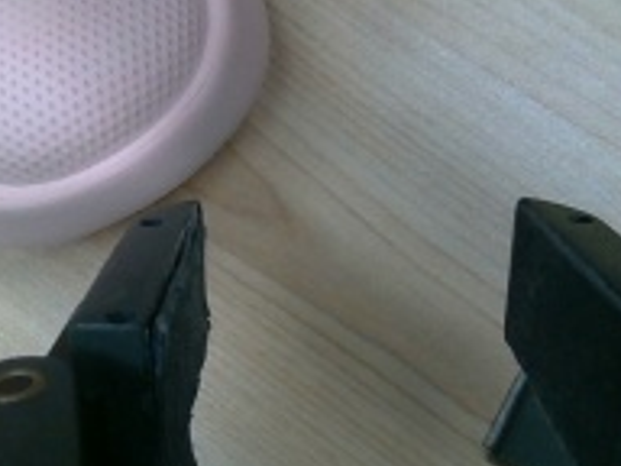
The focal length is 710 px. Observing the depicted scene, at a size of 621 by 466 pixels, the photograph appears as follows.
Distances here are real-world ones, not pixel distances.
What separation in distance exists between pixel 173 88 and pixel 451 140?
0.210ft

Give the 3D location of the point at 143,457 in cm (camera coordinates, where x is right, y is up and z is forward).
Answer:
(-1.7, -2.3, 7.3)

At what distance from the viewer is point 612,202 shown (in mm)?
156

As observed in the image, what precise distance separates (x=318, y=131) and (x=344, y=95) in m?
0.010

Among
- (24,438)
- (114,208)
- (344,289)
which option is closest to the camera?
(24,438)

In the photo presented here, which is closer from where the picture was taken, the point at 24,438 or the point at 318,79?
the point at 24,438

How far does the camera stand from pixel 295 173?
15.6 cm

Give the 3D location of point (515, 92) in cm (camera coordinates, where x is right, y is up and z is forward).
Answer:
(4.7, 3.2, 15.9)

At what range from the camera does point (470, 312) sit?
153mm

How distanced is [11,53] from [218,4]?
0.039 m

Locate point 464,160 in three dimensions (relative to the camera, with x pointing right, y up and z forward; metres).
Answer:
(0.034, 0.016, 0.157)

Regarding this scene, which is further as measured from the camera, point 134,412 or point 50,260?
point 50,260

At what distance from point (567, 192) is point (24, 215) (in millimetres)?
113

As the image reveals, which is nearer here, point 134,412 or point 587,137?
point 134,412

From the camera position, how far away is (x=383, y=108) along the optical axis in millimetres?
158

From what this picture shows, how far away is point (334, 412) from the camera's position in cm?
15.0

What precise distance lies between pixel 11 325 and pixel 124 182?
4.6 centimetres

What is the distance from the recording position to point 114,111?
0.126 meters

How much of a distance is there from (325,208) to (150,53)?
0.051 m

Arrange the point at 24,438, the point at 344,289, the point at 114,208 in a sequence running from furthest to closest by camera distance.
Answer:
the point at 344,289 → the point at 114,208 → the point at 24,438

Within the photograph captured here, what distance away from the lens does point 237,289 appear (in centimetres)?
15.2

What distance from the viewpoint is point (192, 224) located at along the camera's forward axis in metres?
0.096

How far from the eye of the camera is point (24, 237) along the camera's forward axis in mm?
134
